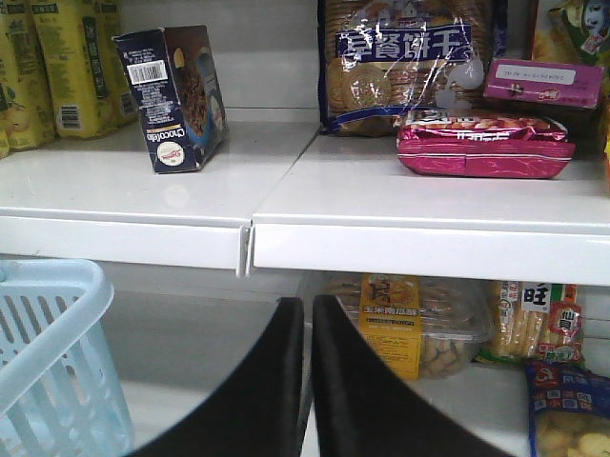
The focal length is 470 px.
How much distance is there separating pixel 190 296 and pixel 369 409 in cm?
75.8

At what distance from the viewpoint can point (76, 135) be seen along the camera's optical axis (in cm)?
56.5

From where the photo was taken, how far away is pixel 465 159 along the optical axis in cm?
35.7

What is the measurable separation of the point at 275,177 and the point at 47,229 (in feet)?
0.593

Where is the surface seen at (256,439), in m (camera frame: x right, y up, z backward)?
(-0.006, -0.029, -0.061)

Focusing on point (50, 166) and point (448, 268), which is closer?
point (448, 268)

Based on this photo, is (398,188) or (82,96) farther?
(82,96)

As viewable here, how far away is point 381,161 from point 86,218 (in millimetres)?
251

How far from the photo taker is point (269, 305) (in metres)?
0.762

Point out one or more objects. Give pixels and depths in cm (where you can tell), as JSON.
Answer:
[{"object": "magenta pack", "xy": [486, 143], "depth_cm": 34.7}, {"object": "clear biscuit tub", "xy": [411, 323]}, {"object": "blue biscuit pack", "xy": [400, 62], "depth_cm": 49.4}]

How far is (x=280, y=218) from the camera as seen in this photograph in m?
0.309

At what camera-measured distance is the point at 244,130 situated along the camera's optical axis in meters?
0.595

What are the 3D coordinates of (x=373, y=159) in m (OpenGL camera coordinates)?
(0.065, 0.051, -0.440)

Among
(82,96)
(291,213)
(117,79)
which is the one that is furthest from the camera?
(117,79)

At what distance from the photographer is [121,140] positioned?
0.564 m

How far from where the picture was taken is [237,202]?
1.170 feet

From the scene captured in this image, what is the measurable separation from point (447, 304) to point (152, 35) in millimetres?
447

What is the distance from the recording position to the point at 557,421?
1.596 feet
